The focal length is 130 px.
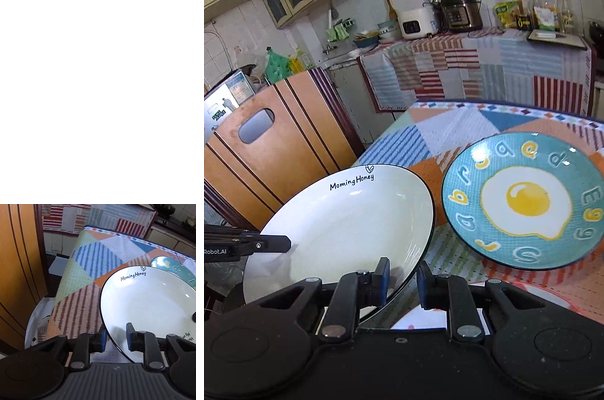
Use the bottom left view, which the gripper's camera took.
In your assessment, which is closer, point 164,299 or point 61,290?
point 164,299

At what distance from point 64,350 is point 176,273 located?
1.417 ft

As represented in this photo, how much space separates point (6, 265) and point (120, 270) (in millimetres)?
308

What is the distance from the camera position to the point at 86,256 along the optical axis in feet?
1.152

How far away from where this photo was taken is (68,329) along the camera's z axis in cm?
23.2

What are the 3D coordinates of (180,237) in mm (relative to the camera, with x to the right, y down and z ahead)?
(840, -667, 1074)

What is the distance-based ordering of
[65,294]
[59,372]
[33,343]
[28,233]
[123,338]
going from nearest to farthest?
[59,372] < [123,338] < [65,294] < [28,233] < [33,343]

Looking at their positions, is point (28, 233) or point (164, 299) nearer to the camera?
point (164, 299)

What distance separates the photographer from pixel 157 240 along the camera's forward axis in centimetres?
115.3

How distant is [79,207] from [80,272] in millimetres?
995

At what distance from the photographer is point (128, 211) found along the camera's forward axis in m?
0.949

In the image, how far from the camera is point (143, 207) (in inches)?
35.12

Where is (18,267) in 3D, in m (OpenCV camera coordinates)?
(-0.250, -0.100, 0.351)

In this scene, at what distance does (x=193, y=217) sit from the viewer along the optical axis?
114.4cm

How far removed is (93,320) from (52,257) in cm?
138.8

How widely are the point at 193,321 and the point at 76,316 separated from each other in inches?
8.35

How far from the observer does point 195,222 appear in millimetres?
1005

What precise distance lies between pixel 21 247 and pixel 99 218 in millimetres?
940

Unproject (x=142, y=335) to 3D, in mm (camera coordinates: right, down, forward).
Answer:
(34, 26, 98)

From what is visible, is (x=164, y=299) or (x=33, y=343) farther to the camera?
(x=33, y=343)

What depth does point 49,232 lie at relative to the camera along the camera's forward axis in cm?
116.2

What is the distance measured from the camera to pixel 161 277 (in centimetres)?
22.7

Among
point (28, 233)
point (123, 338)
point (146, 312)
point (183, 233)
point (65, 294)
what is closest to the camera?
point (123, 338)
